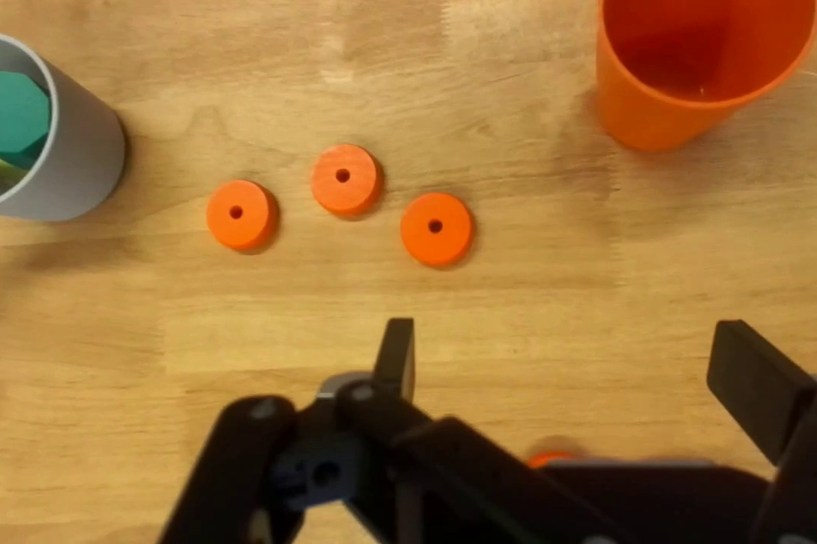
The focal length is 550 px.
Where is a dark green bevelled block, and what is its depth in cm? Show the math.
Location: (10, 100)
Edge pixels: (10, 72), (10, 164)
Size in the image = 164 − 72 = 92 px
Physical size ≈ 4.2 cm
Distance = focal length × physical size ÷ size in the image = 550 × 4.2 ÷ 92 = 25.1 cm
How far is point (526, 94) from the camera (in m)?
0.291
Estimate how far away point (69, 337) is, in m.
0.307
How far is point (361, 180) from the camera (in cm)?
28.6
